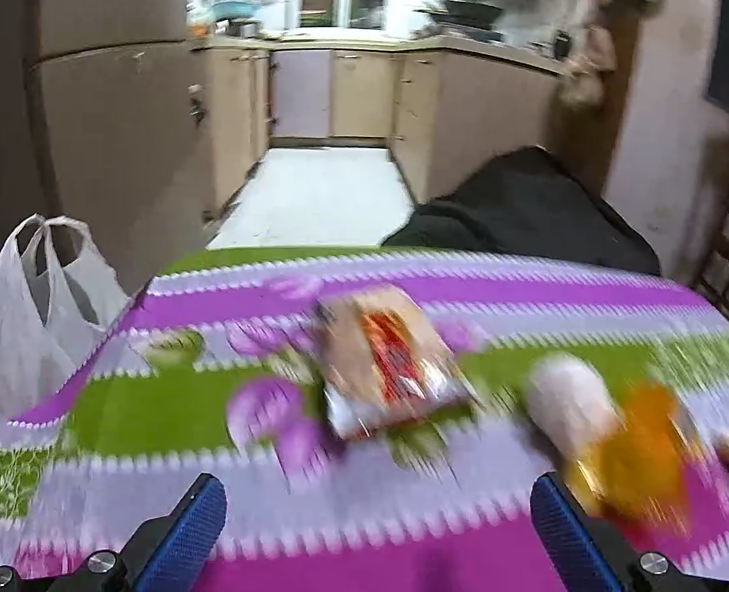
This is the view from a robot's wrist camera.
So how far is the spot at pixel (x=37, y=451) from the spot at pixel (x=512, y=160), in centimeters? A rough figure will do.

Roughly 142cm.

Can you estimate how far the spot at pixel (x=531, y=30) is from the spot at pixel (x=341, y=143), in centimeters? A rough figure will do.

Roughly 156cm.

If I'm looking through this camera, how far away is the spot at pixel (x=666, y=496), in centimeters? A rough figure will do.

Roughly 13cm.

